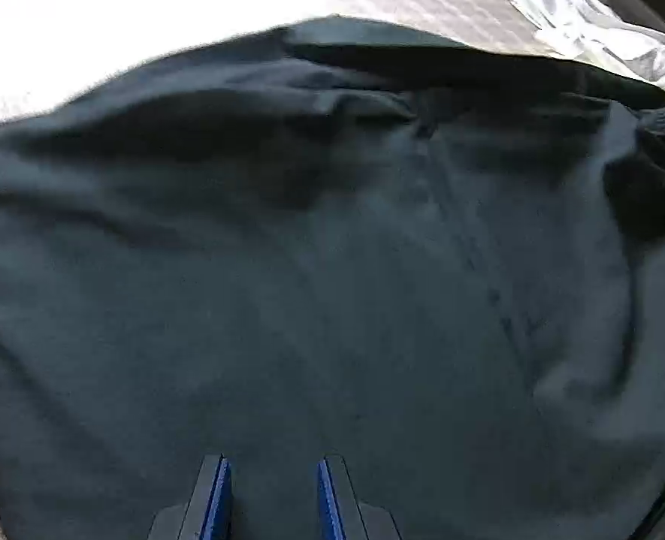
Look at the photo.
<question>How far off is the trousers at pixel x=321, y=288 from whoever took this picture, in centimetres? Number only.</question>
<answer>15.9</answer>
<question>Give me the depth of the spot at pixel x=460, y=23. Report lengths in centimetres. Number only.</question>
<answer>41.5</answer>
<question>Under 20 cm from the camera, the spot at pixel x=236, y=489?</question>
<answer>Yes</answer>
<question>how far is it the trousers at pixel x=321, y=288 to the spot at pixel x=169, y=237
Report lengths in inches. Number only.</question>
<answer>2.2</answer>
